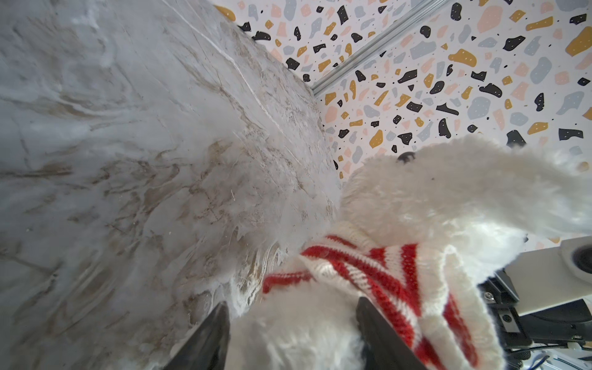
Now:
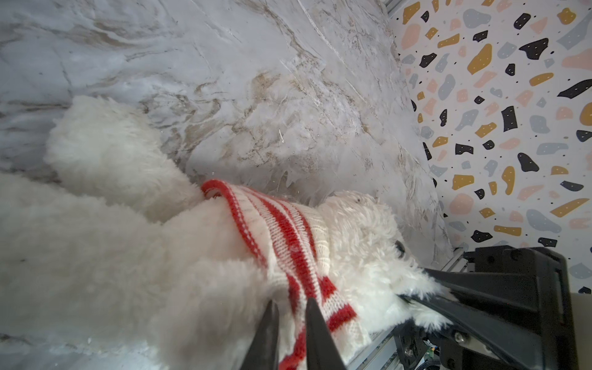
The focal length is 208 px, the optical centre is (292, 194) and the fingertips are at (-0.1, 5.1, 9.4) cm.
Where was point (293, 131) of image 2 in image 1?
[242, 190]
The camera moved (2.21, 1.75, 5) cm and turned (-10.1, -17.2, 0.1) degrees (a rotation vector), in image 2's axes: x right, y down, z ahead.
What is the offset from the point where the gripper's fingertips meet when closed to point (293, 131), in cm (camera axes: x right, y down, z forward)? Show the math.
In image 1: (242, 190)
Lens distortion: small, but non-square pixels can throw off triangulation
Depth by eye ~ 30.5 cm
Right of the camera ~ 0.1 cm
Down from the camera ~ -8.7 cm
From the fingertips = (right, down, depth) - fingertips = (0.1, -8.7, 30.5) - (-0.1, 5.1, 9.4) = (0.2, -13.8, 21.1) cm
Would the fingertips close on that exact spot? no
